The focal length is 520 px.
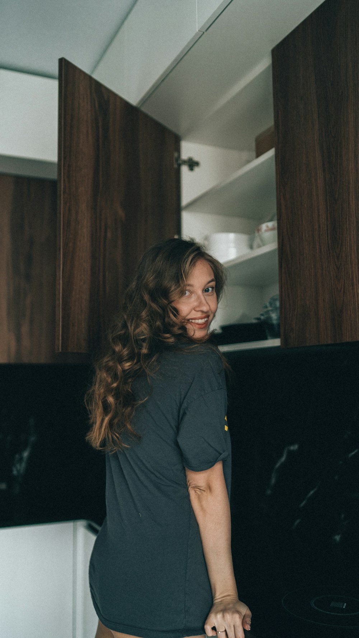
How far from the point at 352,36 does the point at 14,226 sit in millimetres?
1584

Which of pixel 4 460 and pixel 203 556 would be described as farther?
pixel 4 460

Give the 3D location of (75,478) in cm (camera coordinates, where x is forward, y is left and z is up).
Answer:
(229, 46, -70)

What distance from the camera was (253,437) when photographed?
166cm

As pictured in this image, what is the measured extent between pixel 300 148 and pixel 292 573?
103cm

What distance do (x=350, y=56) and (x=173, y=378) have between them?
0.70 metres

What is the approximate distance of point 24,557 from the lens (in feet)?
6.75

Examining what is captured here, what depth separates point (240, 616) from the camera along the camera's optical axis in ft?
2.96

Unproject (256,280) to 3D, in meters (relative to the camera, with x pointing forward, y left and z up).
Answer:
(1.70, -0.25, 0.13)

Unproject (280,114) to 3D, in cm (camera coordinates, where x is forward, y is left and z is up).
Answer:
(122, -24, 48)

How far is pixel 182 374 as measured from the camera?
99 centimetres

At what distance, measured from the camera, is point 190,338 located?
112 cm

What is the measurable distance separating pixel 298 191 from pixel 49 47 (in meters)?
1.29

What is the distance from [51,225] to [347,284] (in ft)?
5.15

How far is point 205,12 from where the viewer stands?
1317 millimetres

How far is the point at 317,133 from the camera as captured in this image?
3.55ft

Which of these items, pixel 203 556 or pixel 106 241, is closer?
pixel 203 556

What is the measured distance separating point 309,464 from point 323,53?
1.02 m

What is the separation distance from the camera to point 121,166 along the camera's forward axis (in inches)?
61.7

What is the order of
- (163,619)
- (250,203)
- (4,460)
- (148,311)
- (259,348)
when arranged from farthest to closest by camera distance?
(4,460)
(250,203)
(259,348)
(148,311)
(163,619)

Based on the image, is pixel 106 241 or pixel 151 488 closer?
pixel 151 488

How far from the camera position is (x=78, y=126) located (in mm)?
1426

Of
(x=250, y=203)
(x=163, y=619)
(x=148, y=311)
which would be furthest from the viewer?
(x=250, y=203)
